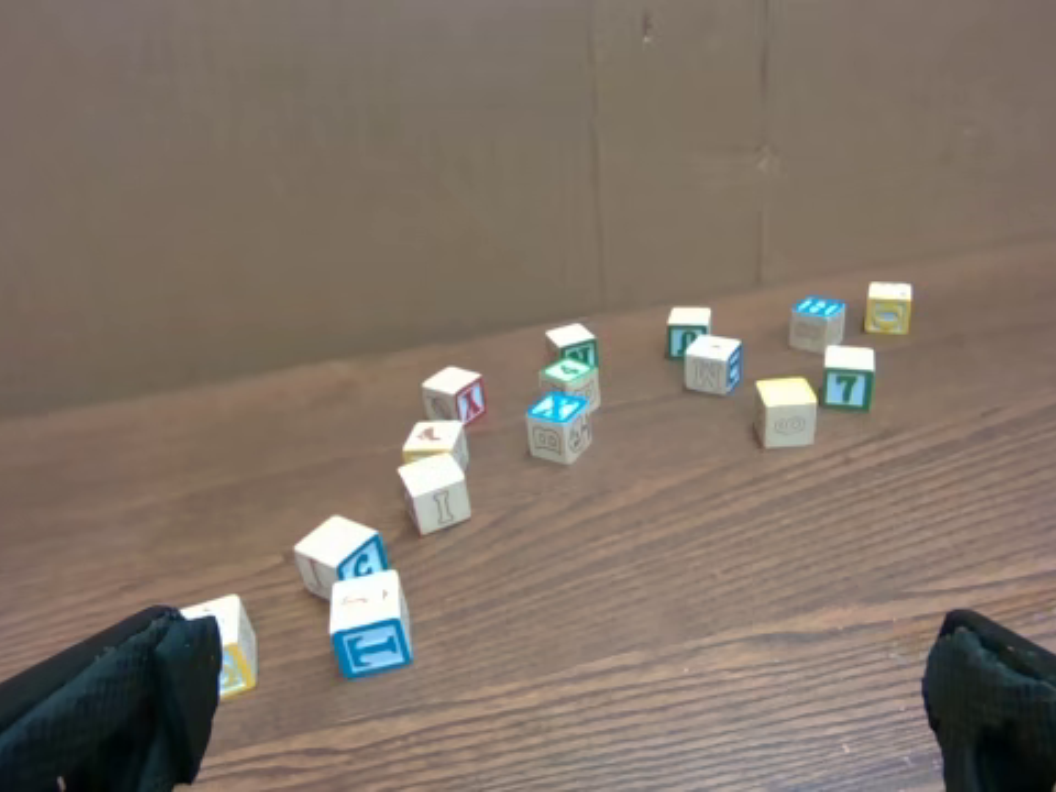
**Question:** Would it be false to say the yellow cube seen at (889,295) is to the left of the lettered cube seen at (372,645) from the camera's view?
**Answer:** Yes

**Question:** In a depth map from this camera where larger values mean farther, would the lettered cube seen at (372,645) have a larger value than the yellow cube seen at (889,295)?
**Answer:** No

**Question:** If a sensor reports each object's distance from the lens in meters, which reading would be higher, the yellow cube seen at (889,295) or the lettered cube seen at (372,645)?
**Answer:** The yellow cube

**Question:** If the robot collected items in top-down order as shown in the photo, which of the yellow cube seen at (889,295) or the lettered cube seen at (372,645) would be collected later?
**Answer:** The lettered cube

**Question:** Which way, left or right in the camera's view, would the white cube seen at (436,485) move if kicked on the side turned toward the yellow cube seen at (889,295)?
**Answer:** Left

